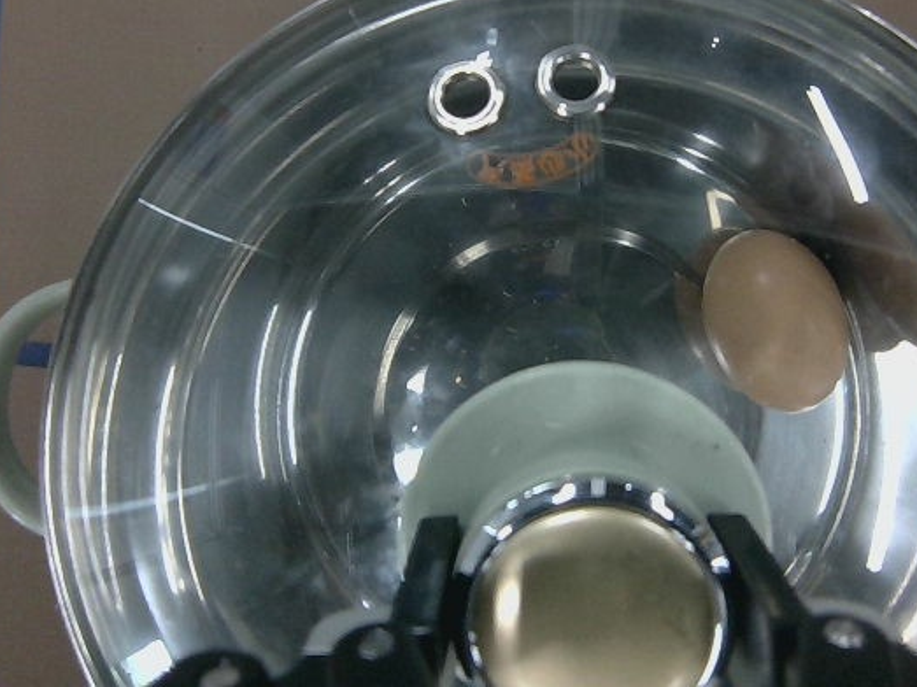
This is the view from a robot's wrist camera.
Input: the tan egg at (x=775, y=326) how wide
Output: 4 cm.
Input: How far does the lid lie from the point of view of this shot?
Output: 25 cm.
Input: how long is the thing, the tan egg at (x=775, y=326)
Output: 6 cm.
